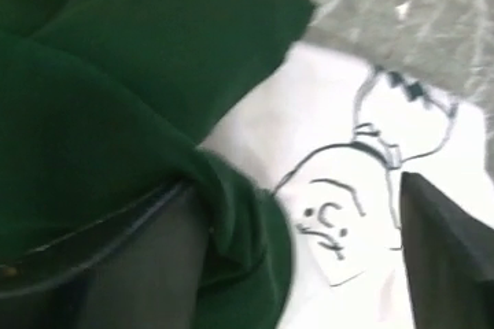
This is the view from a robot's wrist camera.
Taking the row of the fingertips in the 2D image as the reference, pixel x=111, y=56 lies above it.
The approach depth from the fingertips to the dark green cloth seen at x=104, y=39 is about 4.1 centimeters.
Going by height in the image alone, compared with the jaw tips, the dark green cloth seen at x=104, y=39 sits higher.
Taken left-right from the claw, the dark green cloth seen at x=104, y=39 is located 6.3 centimeters left.
